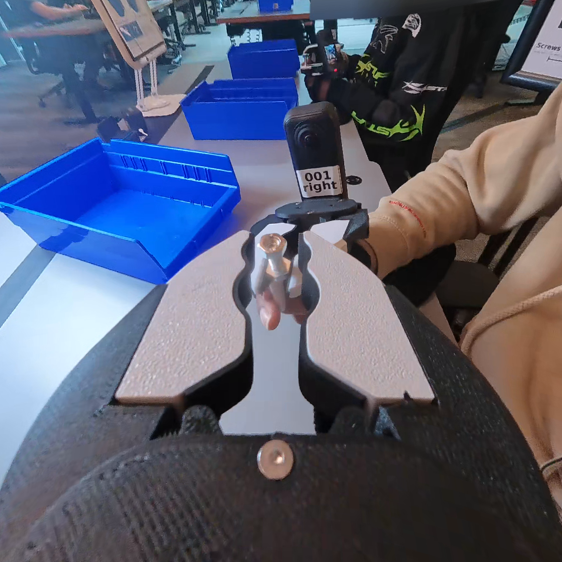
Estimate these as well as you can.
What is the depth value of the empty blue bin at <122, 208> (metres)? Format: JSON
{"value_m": 0.55}
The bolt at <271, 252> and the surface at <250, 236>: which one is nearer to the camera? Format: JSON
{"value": "surface at <250, 236>"}
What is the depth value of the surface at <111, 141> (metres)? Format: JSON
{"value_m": 0.52}
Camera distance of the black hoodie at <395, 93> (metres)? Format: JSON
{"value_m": 0.79}
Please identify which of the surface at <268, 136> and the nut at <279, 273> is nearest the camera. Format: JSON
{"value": "nut at <279, 273>"}
